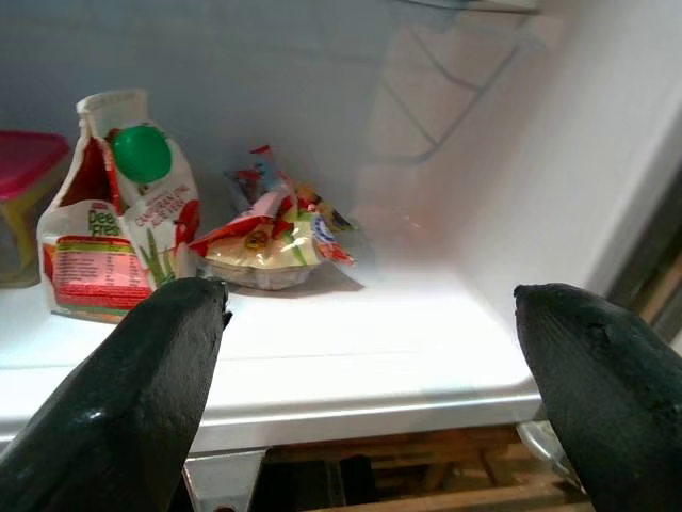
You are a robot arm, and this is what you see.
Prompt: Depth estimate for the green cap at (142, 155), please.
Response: 21.5 cm

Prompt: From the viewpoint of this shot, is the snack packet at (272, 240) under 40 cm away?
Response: yep

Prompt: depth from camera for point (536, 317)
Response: 9.1 cm

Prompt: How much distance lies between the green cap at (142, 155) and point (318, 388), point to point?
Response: 14.7 cm

